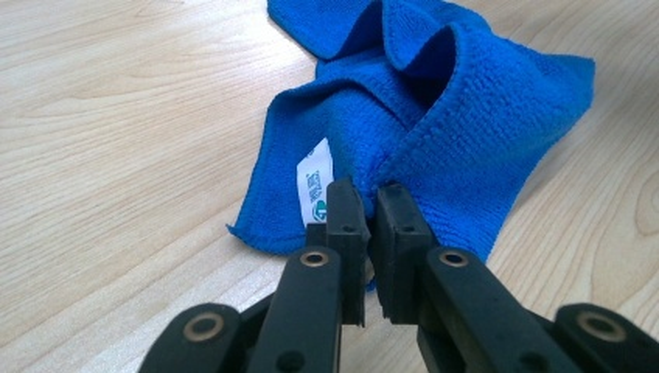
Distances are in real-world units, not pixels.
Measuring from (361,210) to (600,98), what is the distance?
0.211 meters

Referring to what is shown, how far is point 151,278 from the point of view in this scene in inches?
5.08

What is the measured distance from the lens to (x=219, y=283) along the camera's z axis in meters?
0.131

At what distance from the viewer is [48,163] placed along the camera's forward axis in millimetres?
151

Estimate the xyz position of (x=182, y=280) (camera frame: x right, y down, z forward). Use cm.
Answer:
(-5.7, 3.6, 13.0)

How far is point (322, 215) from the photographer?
0.116 metres

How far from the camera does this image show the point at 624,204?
0.167 metres

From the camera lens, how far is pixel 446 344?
0.068m

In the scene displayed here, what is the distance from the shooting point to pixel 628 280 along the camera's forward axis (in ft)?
0.479

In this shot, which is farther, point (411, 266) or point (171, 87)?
point (171, 87)

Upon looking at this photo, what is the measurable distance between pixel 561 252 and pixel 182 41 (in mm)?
232

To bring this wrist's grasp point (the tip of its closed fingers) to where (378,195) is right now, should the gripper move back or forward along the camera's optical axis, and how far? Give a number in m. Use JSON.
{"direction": "back", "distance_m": 0.018}

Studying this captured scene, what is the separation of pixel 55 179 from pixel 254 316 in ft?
0.447

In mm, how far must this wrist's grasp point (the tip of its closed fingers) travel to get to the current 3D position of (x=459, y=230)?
37

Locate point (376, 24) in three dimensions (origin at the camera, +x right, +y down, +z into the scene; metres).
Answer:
(0.024, -0.085, 0.176)

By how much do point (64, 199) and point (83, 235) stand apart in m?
0.021

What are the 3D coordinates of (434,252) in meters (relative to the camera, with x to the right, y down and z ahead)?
(0.023, 0.014, 0.073)

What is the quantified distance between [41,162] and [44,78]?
57mm

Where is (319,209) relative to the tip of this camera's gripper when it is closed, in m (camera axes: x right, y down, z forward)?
(-0.013, 0.001, 0.007)

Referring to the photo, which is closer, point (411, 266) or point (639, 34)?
point (411, 266)

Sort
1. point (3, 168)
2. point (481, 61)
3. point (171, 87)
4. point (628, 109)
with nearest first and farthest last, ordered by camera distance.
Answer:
point (481, 61) → point (3, 168) → point (171, 87) → point (628, 109)

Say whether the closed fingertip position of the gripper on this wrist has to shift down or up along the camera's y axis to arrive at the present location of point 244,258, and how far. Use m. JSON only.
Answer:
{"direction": "down", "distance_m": 0.022}

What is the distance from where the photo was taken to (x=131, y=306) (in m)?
0.123

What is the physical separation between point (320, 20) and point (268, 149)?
111 mm

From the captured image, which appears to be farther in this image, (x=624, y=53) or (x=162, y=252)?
(x=624, y=53)

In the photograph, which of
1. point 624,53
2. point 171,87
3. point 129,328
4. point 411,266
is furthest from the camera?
point 624,53

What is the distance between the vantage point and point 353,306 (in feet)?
0.262
